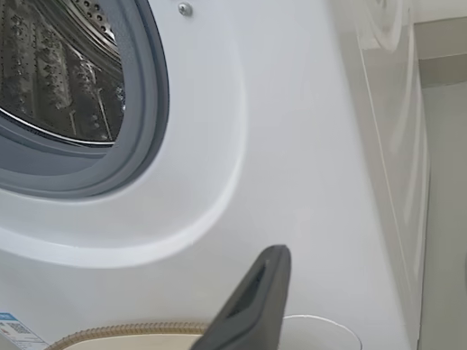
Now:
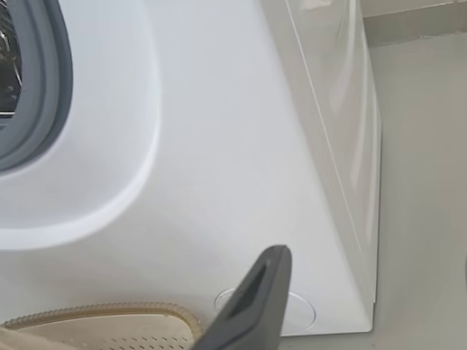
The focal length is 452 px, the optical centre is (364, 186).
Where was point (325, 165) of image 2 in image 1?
[385, 206]
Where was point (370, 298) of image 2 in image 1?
[415, 333]
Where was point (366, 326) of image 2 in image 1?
out of view
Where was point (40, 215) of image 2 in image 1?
[121, 235]
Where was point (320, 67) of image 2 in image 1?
[385, 115]
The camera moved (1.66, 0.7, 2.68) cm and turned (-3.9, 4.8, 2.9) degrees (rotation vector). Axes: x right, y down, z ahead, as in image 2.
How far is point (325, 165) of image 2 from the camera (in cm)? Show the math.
In image 1: (385, 206)
Lens distortion: small
Without the rotation = (385, 206) rotated by (3.9, -4.8, -2.9) degrees = (347, 175)
Shift in x = 347 - 325 = 22 px
Pixels from centre = 347 - 364 = -17 px
Depth = (focal length * move right - pixels from centre * move ahead) / shift = (452 * 1.66 - (-17) * 2.68) / 22 = (750.32 - (-45.56)) / 22 = 795.88 / 22 = 36.2 cm
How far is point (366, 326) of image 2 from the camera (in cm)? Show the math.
In image 1: out of view, so can't triangulate
Depth: about 48.4 cm
